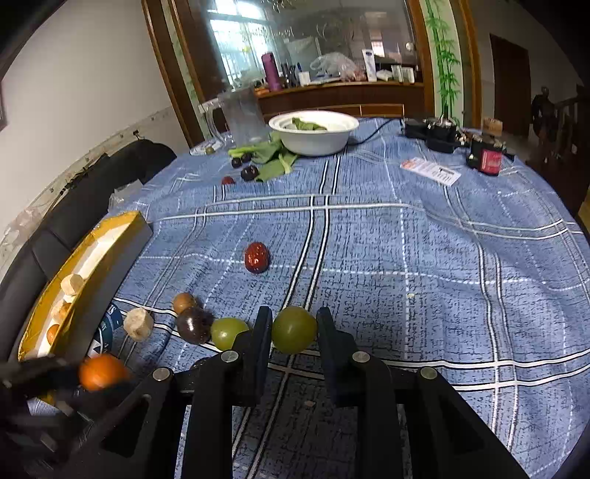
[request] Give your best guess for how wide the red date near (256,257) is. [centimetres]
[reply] About 2.3 centimetres.
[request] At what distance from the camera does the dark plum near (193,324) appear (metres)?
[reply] About 0.145 metres.
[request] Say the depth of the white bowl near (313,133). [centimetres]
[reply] About 29.1 centimetres.
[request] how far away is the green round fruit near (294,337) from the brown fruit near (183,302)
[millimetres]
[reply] About 98 millimetres.
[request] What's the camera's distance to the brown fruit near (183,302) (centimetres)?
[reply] About 16.3 centimetres.
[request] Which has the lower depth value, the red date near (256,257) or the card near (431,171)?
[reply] The red date.
